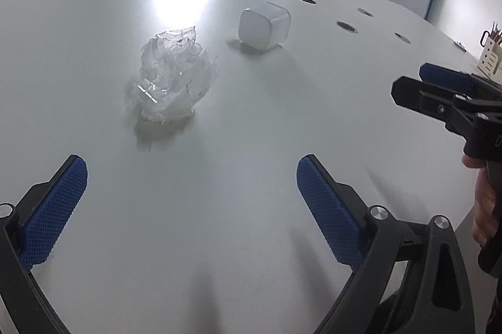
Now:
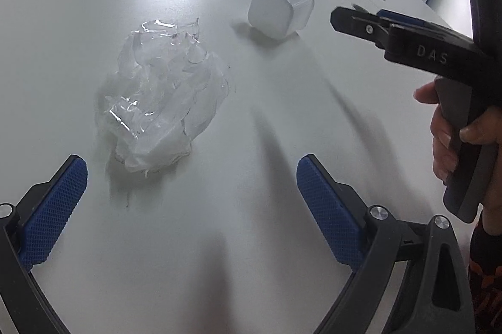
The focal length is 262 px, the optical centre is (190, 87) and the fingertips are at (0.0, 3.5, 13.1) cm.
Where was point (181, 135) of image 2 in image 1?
[186, 101]
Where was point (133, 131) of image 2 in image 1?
[153, 101]
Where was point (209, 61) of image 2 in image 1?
[204, 54]
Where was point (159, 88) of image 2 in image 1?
[170, 75]
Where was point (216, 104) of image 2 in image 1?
[210, 83]
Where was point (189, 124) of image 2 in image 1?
[191, 94]
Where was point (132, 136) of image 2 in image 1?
[152, 103]
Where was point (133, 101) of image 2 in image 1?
[152, 85]
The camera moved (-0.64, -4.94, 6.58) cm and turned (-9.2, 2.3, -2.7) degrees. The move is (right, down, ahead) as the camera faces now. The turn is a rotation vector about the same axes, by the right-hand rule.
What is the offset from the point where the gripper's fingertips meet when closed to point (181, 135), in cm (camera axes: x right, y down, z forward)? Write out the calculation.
Match in image 1: (186, 101)
Lens distortion: small
Corrected for the turn = (186, 101) rotated by (9.2, -2.3, 2.7) degrees = (176, 58)
Disparity in y = 58 - 135 = -77 px
Pixels from centre = 58 - 87 = -29 px
Depth = (focal length · move down - pixels from centre · move ahead) / disparity = (262 · (-4.94) - (-29) · 6.58) / (-77) = (-1294.28 - (-190.82)) / (-77) = -1103.46 / (-77) = 14.3 cm
Right of the camera = (x - centre x) · depth / focal length = (181 - 190) · 14.3 / 262 = -0.5 cm
Down from the camera = (y - centre y) · depth / focal length = (135 - 87) · 14.3 / 262 = 2.6 cm
Offset = (right, down, depth) - fingertips = (-0.5, 2.6, 14.3) - (0.0, 3.5, 13.1) = (-0.5, -0.9, 1.2) cm
Between the fingers? maybe
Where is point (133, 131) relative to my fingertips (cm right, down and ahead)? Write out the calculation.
Match in image 1: (153, 101)
Lens distortion: small
Corrected for the turn = (153, 101) rotated by (9.2, -2.3, 2.7) degrees = (142, 57)
Disparity in y = 57 - 131 = -74 px
Pixels from centre = 57 - 87 = -30 px
Depth = (focal length · move down - pixels from centre · move ahead) / disparity = (262 · (-4.94) - (-30) · 6.58) / (-74) = (-1294.28 - (-197.4)) / (-74) = -1096.88 / (-74) = 14.8 cm
Right of the camera ≈ -3.3 cm
Down from the camera ≈ 2.6 cm
Offset = (right, down, depth) - fingertips = (-3.3, 2.6, 14.8) - (0.0, 3.5, 13.1) = (-3.3, -0.9, 1.7) cm
Between the fingers? no
